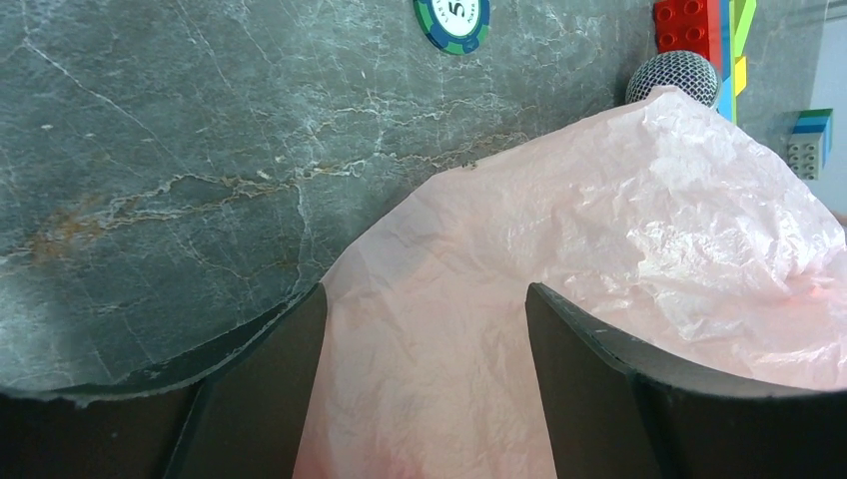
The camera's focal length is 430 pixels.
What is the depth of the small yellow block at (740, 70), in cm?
33.4
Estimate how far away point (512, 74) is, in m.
0.204
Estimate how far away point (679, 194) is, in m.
0.161
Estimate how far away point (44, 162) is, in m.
0.102
